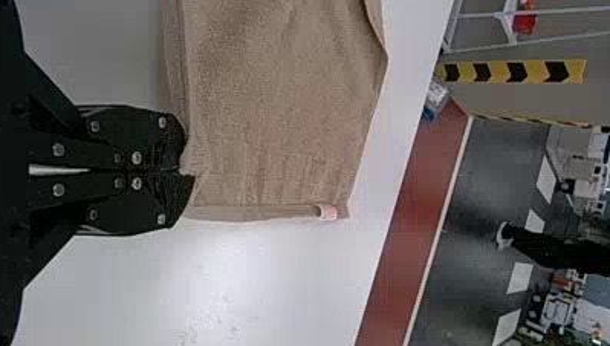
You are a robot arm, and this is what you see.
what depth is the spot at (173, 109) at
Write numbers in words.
Twenty-five centimetres
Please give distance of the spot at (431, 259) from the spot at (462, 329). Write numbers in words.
One hundred seventy-seven centimetres
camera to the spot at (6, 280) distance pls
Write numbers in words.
Ten centimetres
